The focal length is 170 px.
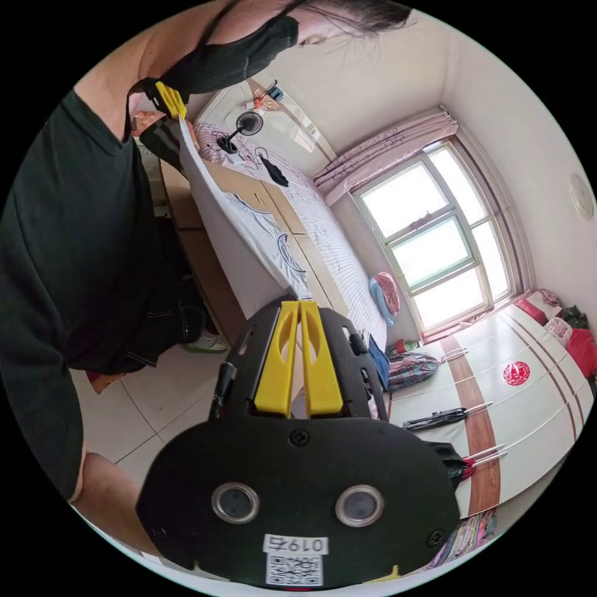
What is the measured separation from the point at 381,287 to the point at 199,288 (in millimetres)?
2766

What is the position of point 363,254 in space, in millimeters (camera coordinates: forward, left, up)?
(3173, -1232, 925)

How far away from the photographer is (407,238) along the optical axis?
3.027 m

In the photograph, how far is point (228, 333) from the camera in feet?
1.926

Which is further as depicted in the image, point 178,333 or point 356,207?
point 356,207

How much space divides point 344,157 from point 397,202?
4.489 ft

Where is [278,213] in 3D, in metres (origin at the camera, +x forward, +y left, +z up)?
(1.285, 0.172, 0.709)

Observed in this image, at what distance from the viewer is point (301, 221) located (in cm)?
171.4

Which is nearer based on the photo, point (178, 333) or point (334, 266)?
point (178, 333)

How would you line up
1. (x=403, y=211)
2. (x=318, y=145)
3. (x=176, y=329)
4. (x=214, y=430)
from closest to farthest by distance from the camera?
(x=214, y=430)
(x=176, y=329)
(x=318, y=145)
(x=403, y=211)

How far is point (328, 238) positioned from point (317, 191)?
4.640ft

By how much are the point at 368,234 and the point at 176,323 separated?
131.47 inches

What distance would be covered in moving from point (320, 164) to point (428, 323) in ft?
13.020

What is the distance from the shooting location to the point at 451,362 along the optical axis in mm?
2040

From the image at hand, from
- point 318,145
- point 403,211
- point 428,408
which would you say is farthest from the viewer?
point 403,211

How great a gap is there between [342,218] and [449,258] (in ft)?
7.893

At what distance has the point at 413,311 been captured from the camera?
3165 millimetres

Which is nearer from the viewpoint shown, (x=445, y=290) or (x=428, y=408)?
(x=428, y=408)

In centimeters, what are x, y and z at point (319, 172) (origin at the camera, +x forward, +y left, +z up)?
(276.4, -38.2, 245.6)

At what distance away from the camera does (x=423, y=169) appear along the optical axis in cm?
235.4

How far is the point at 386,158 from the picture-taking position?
221.7 cm

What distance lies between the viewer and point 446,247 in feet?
8.981

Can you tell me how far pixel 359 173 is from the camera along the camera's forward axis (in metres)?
2.546
